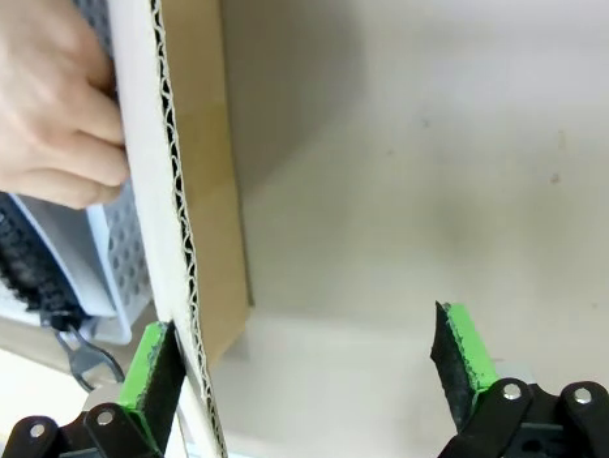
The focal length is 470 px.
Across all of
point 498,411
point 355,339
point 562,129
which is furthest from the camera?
point 355,339

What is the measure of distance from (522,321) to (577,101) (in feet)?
0.450

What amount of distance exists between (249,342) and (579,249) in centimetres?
23.4

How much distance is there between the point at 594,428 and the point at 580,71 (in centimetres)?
20.6

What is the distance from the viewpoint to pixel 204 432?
156mm

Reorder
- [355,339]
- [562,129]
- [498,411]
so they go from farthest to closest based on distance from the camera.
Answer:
[355,339] > [562,129] > [498,411]

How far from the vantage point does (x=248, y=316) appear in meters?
0.333

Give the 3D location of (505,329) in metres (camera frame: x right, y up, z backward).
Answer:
(0.127, -0.064, -0.276)

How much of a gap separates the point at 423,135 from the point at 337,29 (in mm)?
78

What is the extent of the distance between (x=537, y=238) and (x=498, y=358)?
8.5cm

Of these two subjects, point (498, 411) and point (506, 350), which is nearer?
point (498, 411)

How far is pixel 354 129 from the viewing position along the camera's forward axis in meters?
0.268

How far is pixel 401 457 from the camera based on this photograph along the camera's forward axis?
335mm

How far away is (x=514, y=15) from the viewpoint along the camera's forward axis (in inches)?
8.59

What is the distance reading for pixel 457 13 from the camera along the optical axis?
0.228m

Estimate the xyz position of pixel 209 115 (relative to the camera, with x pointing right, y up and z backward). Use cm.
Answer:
(-5.5, 6.6, -26.5)

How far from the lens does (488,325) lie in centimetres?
27.9

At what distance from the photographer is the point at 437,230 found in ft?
0.891

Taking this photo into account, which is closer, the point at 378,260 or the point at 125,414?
the point at 125,414

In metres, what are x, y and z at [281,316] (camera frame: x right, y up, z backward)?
(-0.016, -0.061, -0.325)

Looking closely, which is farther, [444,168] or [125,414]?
[444,168]

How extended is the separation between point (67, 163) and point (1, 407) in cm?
26.4

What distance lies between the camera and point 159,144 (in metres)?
0.119
